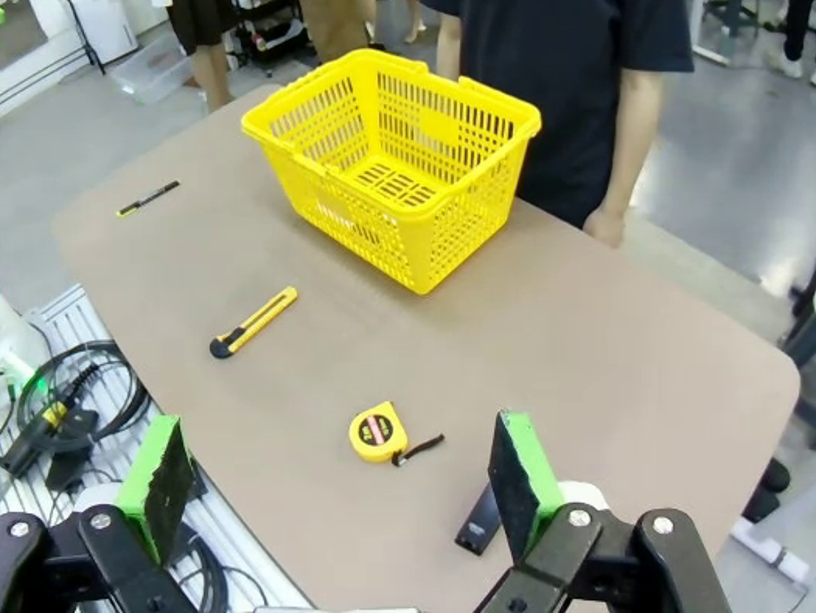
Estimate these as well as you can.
### Does the tape measure stretch wider than 0.04 metres? Yes or no?
Yes

### depth from camera for the basket
No need to be exact.
0.94 metres

### What's the distance to the knife from the camera position? No need to be exact.
0.76 metres

### Depth estimate for the tape measure, please. No need to be exact.
0.60 metres

